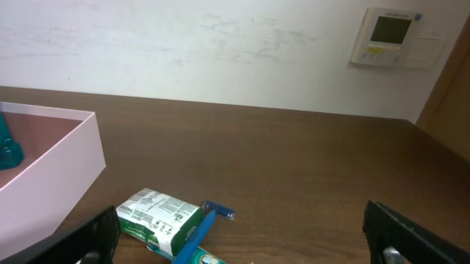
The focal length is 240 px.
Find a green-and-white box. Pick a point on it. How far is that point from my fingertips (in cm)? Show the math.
Where the fingertips would meet: at (232, 218), depth ≈ 9.5 cm
Green-and-white box: at (160, 219), depth ≈ 24.8 cm
Ahead = object depth - fingertip depth = 24.8 - 9.5 = 15.3 cm
Right of the fingertips ≈ -7.5 cm
Down from the fingertips ≈ 5.8 cm
Distance = √(ahead² + right² + down²) = √(15.3² + (-7.5)² + 5.8²) = 18.0 cm
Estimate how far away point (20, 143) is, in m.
0.337
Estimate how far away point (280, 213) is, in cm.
32.2
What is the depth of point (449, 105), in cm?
60.2
